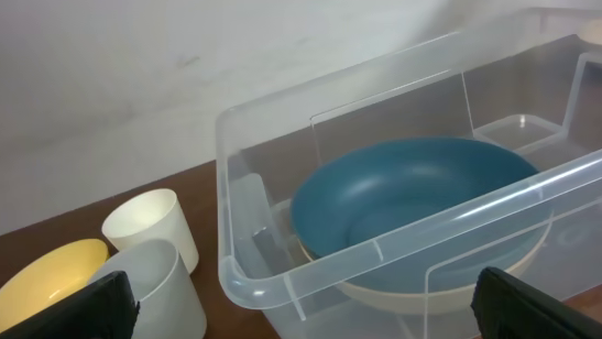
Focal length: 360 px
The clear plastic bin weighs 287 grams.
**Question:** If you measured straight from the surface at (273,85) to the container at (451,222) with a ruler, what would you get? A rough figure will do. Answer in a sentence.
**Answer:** The surface at (273,85) and the container at (451,222) are 47 centimetres apart.

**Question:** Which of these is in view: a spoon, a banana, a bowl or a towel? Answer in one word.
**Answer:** Bowl

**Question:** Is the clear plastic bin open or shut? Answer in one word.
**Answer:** Open

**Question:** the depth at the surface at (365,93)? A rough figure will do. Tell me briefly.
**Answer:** The scene depth at the surface at (365,93) is 40 centimetres.

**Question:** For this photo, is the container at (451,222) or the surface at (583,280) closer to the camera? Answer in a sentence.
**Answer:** In this photo, of the container at (451,222) and the surface at (583,280), the one closer to the camera is the container at (451,222).

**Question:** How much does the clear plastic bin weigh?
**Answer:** 287 grams

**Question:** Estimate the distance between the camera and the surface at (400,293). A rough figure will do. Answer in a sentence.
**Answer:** The range from the camera to the surface at (400,293) is 19 centimetres.

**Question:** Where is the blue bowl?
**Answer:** The blue bowl is inside the clear plastic bin.

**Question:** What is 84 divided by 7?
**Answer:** 84 divided by 7 is 12.

